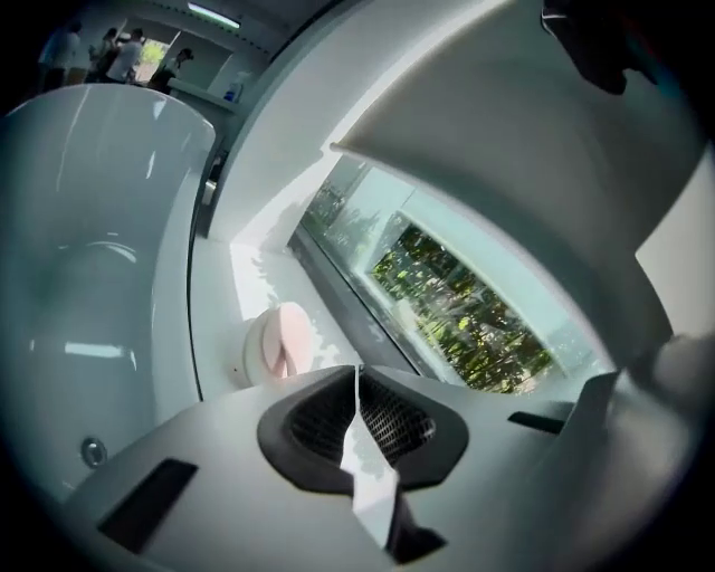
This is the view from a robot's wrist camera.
What's the depth of the spot at x=513, y=263 in this frame in centimetres? No need to be exact. Answer in a sentence.

The estimated depth of the spot at x=513, y=263 from the camera is 37 cm.

Judging from the image, how far is the spot at x=370, y=341 from the spot at x=273, y=327 in centimetres? No need to be exact. Answer in a sentence.

The distance from the spot at x=370, y=341 to the spot at x=273, y=327 is 20 cm.

Calculate the distance from the spot at x=315, y=359 to the spot at x=261, y=250. [centimetres] No need to be exact. Answer in a sentence.

A straight line from the spot at x=315, y=359 to the spot at x=261, y=250 would be 33 cm long.

Does the spot at x=273, y=327 fall at a range of less than 41 cm from the camera? True or false?

True

Which of the spot at x=315, y=359 and the spot at x=388, y=335 is at the greater distance from the camera? Answer in a sentence.

Of the spot at x=315, y=359 and the spot at x=388, y=335, the one farther from the camera is the spot at x=388, y=335.

i need the depth for the spot at x=370, y=341
[centimetres] No need to be exact. Answer in a sentence.

The z-distance from the camera to the spot at x=370, y=341 is 34 cm.

So how far away from us is the spot at x=261, y=250 in this picture in centimetres? No need to be exact. Answer in a sentence.

The distance from the camera to the spot at x=261, y=250 comes out to 43 cm.

Depth reading at the spot at x=383, y=310 in centimetres? No need to be exact. Answer in a sentence.

Measured from the camera, the spot at x=383, y=310 is 49 cm away.

